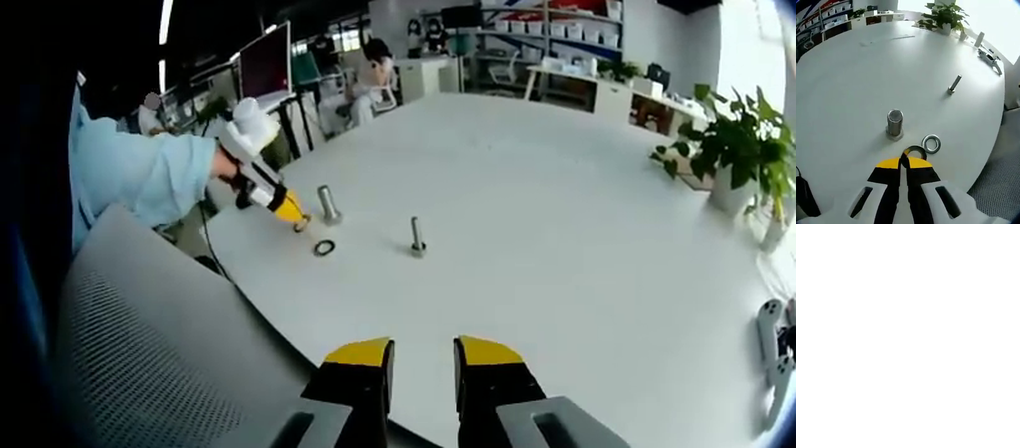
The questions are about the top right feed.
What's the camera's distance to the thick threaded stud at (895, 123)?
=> Somewhere near 11.7 cm.
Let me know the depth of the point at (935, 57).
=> 33.2 cm.
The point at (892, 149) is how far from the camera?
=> About 15.8 cm.
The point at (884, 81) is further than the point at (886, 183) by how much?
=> Just about 17.5 cm.
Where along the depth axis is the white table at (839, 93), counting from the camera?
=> Looks like 19.9 cm.
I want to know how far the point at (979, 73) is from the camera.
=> It's roughly 34.8 cm from the lens.
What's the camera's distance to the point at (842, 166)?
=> Estimated at 12.7 cm.
